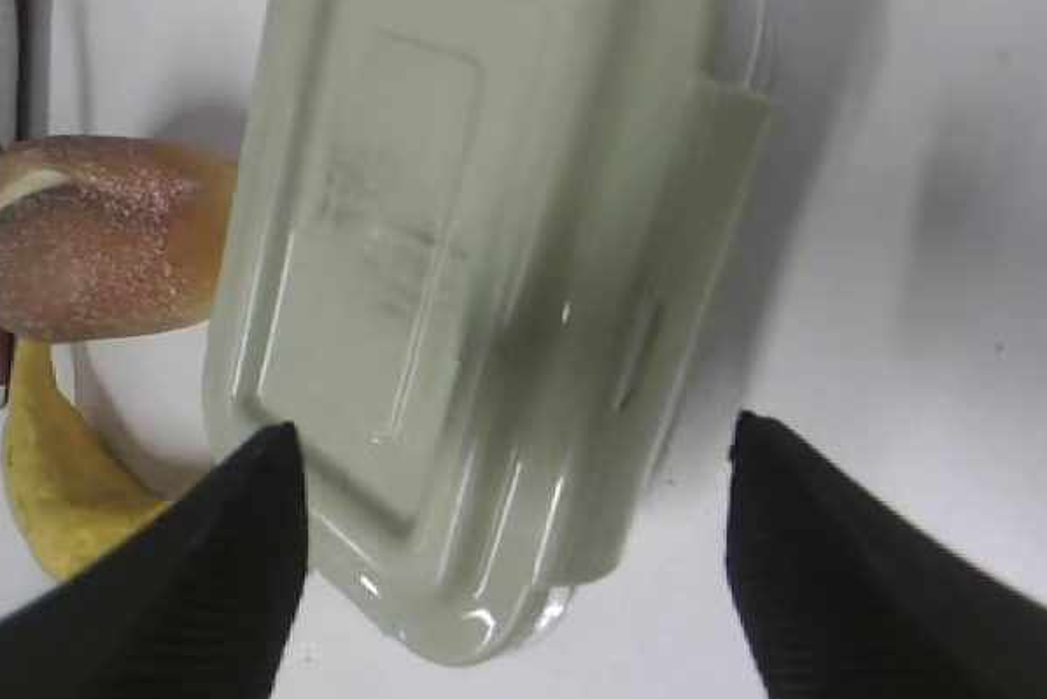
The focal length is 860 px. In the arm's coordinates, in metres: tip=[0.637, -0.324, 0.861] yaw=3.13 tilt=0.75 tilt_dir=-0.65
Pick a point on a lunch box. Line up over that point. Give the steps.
Lunch box: pixel (484, 263)
Going straight down, the gripper lands at: (609, 451)
Gap right in the picture ≈ -0.018 m
Gap up in the picture ≈ 0.032 m
Picture right, in the arm's axes = (cos(yaw), sin(yaw)) = (cos(3.13), sin(3.13)) = (-1.000, 0.012)
Picture up, in the arm's axes = (-sin(yaw), cos(yaw)) = (-0.012, -1.000)
Move = gap right × picture right + gap up × picture up = -0.018 × (-1.000, 0.012) + 0.032 × (-0.012, -1.000) = (0.018, -0.032) m
Target = tip + move = (0.637, -0.324) + (0.018, -0.032) = (0.655, -0.356) m
Distance to move = √(0.018² + (-0.032)²) = 0.037 m
Lined up before the move (within 0.02 m)? 0.037 ≥ 0.02, so no
